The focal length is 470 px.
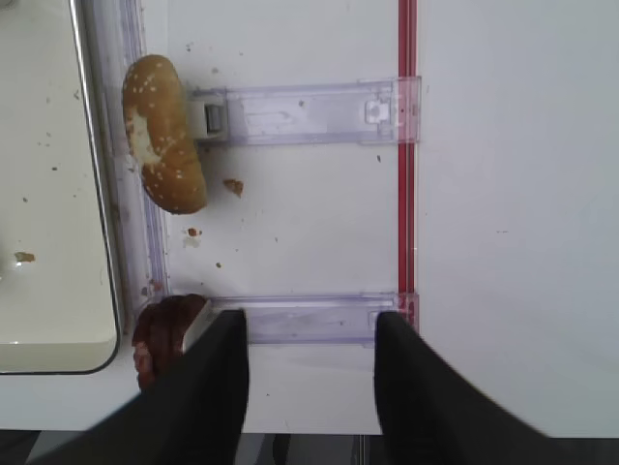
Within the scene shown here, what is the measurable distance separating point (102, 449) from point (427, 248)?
259 mm

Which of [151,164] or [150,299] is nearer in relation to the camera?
[151,164]

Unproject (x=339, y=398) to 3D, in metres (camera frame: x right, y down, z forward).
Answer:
(0.019, 0.125, 0.328)

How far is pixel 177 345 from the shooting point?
26.6 centimetres

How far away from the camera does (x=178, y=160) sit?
225 mm

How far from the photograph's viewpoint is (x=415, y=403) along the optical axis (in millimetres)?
81

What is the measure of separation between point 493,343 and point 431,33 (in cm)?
19.9

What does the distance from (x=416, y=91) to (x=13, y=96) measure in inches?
9.78

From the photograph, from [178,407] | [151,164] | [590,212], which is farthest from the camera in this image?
[590,212]

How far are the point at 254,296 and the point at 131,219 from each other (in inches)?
3.77

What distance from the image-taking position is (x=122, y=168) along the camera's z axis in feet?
0.998

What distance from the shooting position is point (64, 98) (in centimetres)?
29.5

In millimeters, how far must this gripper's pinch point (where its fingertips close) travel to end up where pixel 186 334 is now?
166

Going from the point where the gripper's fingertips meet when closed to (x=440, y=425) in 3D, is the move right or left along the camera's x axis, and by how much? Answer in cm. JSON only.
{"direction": "right", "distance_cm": 1.9}

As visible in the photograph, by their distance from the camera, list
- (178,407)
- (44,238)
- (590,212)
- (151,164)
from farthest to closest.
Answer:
(44,238)
(590,212)
(151,164)
(178,407)

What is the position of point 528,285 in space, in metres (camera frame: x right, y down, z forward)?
(0.138, 0.043, 0.303)

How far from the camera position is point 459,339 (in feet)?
1.028

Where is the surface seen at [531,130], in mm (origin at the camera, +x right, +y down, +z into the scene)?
(130, -52, 282)

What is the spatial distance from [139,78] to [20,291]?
193 millimetres

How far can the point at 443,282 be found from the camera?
12.04 inches

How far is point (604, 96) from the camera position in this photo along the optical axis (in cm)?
27.6

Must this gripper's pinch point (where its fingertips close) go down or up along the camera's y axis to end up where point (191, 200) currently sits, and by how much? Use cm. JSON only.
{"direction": "up", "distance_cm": 4.2}

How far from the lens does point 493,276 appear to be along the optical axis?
0.994 ft

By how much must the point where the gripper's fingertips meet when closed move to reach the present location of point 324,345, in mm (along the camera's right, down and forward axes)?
(8, 53, 201)

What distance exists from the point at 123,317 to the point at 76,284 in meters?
0.040

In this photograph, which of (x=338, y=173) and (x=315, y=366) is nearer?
(x=338, y=173)

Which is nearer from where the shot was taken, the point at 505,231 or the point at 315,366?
the point at 505,231
